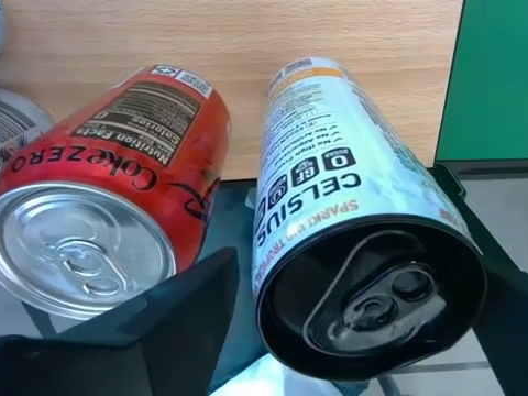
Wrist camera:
How far do I need to slide sideways to line up with the coke can at pixel (94,224) in mm?
Answer:
left 74 millimetres
How far do I need to slide sideways to line up with the white-labelled can at pixel (6,120) in mm?
Answer:
left 160 millimetres
gripper cam: up or down to line up with the white-labelled can at pixel (6,120)?
Answer:
up
Along the gripper's pointing direction, would the white-labelled can at pixel (6,120) lie beyond a 40 millimetres advance? Yes or no?
Answer:
yes
